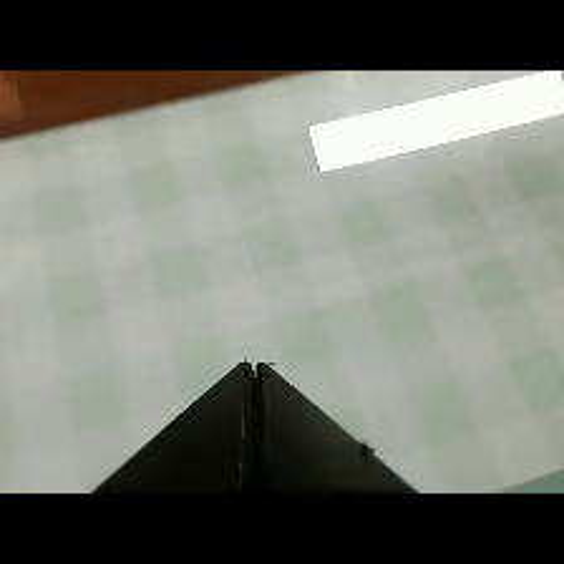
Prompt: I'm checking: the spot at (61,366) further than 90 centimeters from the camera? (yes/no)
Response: No.

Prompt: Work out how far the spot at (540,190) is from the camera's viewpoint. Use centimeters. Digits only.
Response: 51.3

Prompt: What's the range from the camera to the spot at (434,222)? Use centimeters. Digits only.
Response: 49.7

